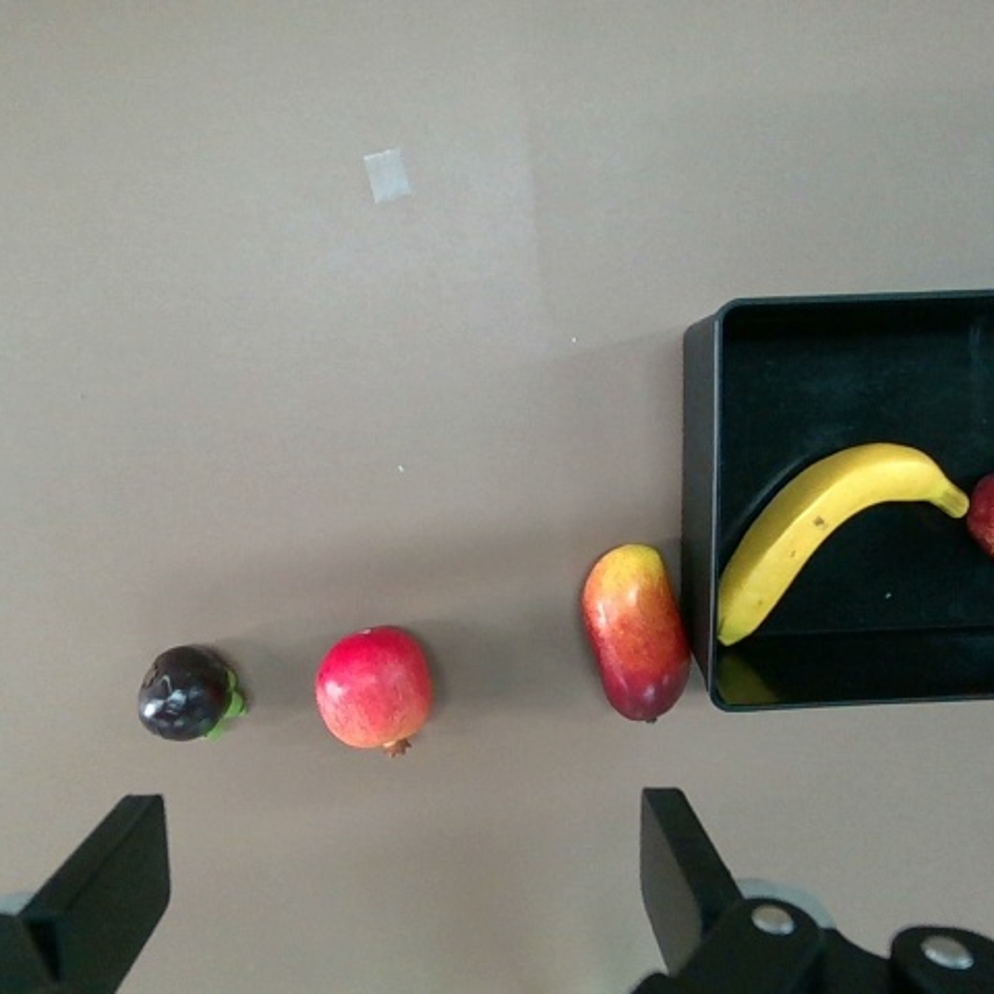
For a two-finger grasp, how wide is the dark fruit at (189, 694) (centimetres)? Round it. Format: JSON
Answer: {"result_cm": 6}
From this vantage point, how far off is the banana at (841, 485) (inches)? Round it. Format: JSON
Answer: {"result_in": 20}
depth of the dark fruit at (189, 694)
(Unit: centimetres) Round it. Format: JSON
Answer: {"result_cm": 53}
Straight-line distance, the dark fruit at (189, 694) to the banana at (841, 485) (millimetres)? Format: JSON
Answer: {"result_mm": 448}
